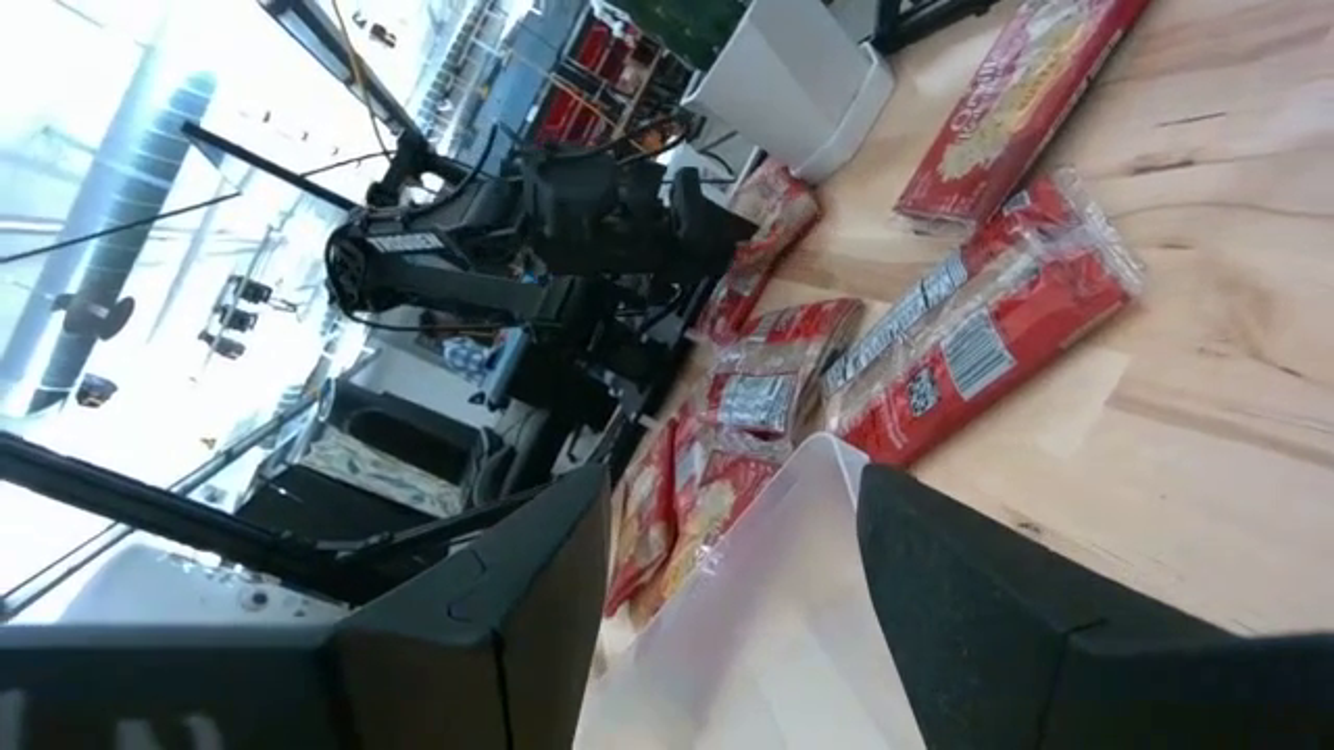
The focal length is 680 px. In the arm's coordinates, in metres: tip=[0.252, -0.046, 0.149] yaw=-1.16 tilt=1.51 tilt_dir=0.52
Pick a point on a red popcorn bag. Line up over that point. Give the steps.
Red popcorn bag: pixel (1057, 284)
Spot straight below the gripper: below the image
Offset right in the image ~ 0.050 m
Offset up in the image ~ 0.173 m
Image right, in the arm's axes = (cos(yaw), sin(yaw)) = (cos(-1.16), sin(-1.16)) = (0.399, -0.917)
Image up, in the arm's axes = (-sin(yaw), cos(yaw)) = (0.917, 0.399)
Move = offset right * image right + offset up * image up = 0.050 * (0.399, -0.917) + 0.173 * (0.917, 0.399) = (0.179, 0.023) m
New position = tip + move = (0.252, -0.046) + (0.179, 0.023) = (0.431, -0.023) m
Length of the move = sqrt(0.179**2 + 0.023**2) = 0.180 m
Lined up to begin with (within 0.02 m)? 0.180 >= 0.02, so no
